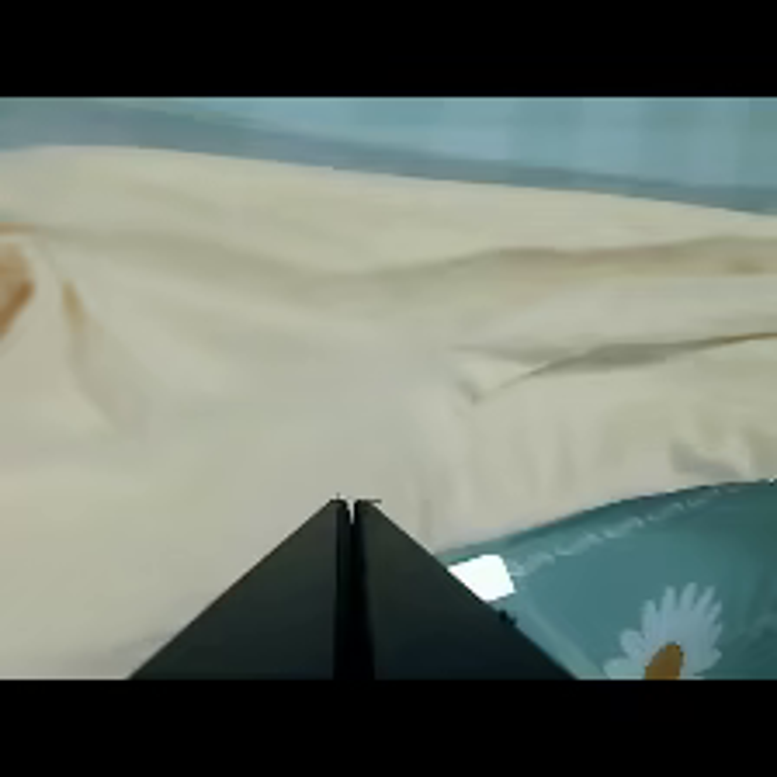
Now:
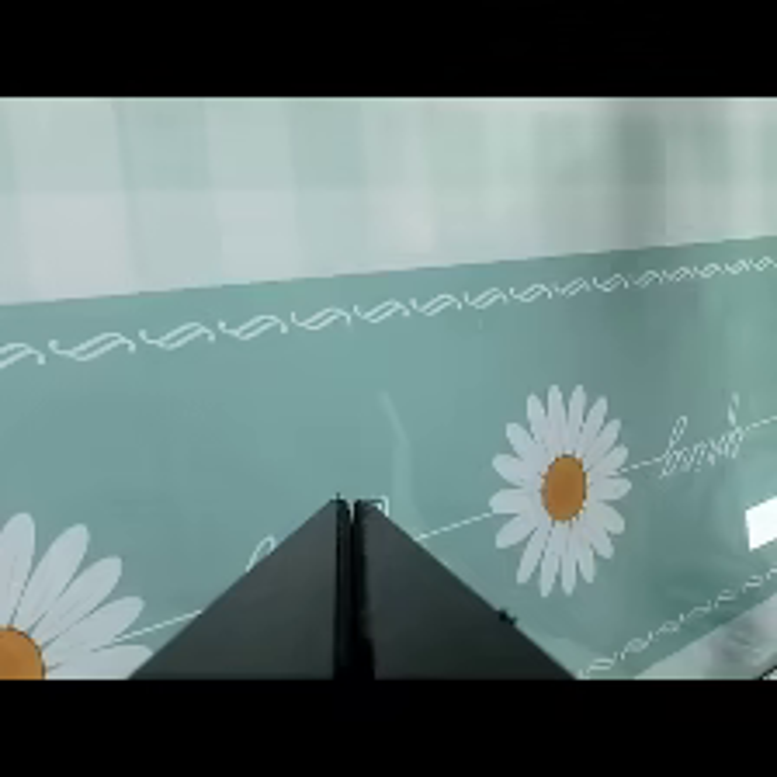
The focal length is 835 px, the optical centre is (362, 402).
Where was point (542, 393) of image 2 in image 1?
[656, 597]
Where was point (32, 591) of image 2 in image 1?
out of view
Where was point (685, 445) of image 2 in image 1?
[776, 608]
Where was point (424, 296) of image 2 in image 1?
[569, 540]
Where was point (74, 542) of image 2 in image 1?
out of view
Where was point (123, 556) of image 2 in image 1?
out of view
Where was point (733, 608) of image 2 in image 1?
out of view
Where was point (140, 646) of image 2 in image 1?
out of view
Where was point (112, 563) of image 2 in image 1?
out of view
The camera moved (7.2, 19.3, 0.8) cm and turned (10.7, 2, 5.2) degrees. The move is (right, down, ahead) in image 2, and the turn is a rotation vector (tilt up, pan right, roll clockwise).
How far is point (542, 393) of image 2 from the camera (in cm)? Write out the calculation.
In image 1: (656, 597)
Lens distortion: small
Corrected for the turn = (656, 597) rotated by (-10.7, -2, -5.2) degrees = (665, 739)
Disparity in y = 739 − 393 = 346 px
Pixels from centre = 739 − 402 = 337 px
Depth = (focal length × move down − pixels from centre × move ahead) ÷ disparity = (835 × 19.3 − 337 × 0.8) ÷ 346 = (16115.5 − 269.6) ÷ 346 = 15845.9 ÷ 346 = 45.8 cm
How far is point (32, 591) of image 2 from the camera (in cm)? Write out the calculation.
In image 1: out of view, so can't triangulate
Depth ≈ 30.2 cm
